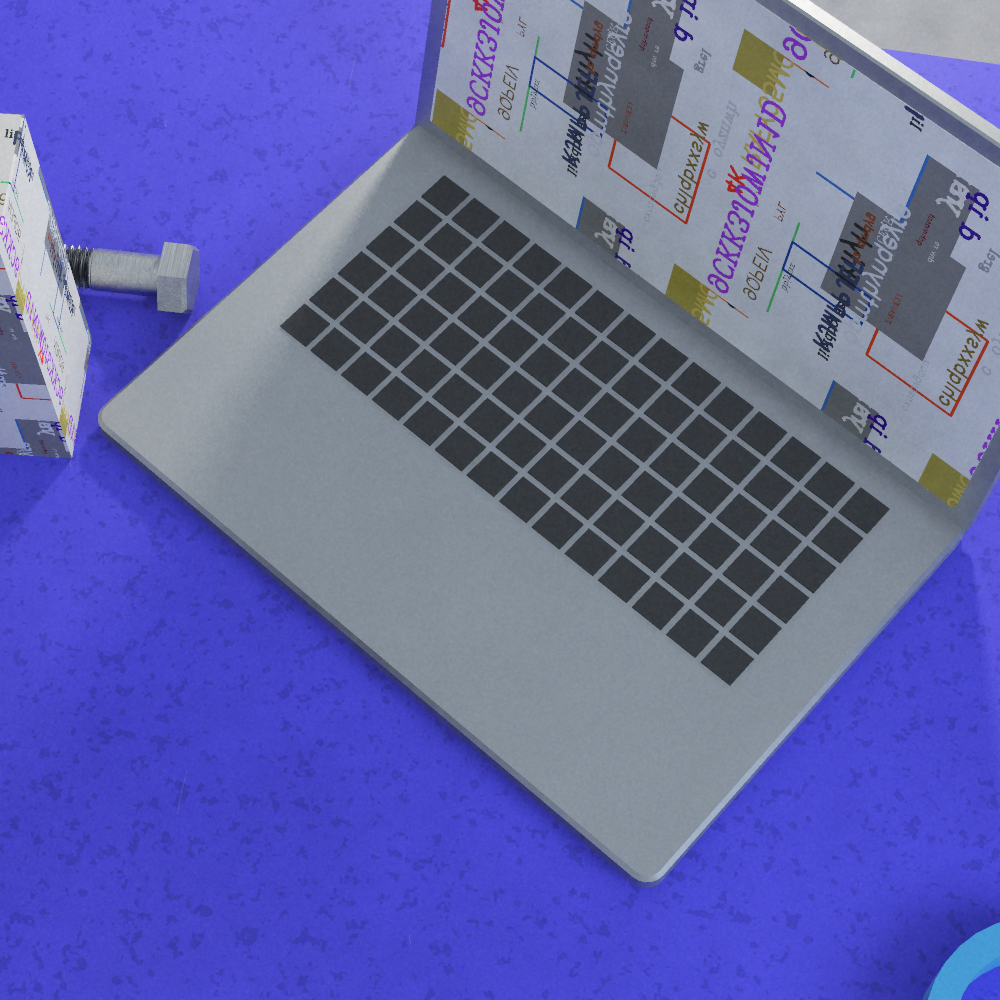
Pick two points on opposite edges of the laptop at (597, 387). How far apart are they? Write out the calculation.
True size ≈ 32.7 cm
Edge pixels: (368, 659), (882, 51)
Size in the image = √((882 - 368)² + (659 - 51)²) = 796 px
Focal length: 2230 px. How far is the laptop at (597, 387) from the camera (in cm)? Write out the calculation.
Depth = focal length · true size / size in the image = 2230 · 32.7 / 796 = 91.6 cm
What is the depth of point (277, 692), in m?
0.950
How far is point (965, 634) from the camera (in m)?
0.965
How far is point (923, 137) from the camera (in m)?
0.850
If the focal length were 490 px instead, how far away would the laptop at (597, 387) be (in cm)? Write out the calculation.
Depth = focal length · true size / size in the image = 490 · 32.7 / 796 = 20.1 cm
